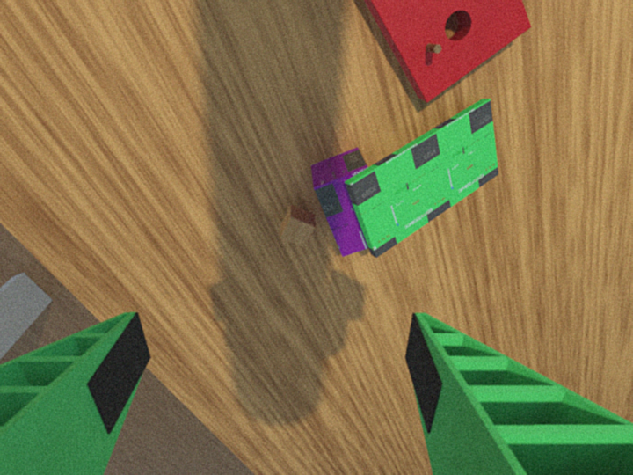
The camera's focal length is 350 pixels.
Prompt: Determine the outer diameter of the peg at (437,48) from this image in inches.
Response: about 0.2 inches

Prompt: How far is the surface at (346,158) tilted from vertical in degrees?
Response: about 0 deg

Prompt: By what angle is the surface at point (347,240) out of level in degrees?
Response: about 0 deg

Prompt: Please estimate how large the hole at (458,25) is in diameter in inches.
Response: about 0.8 inches

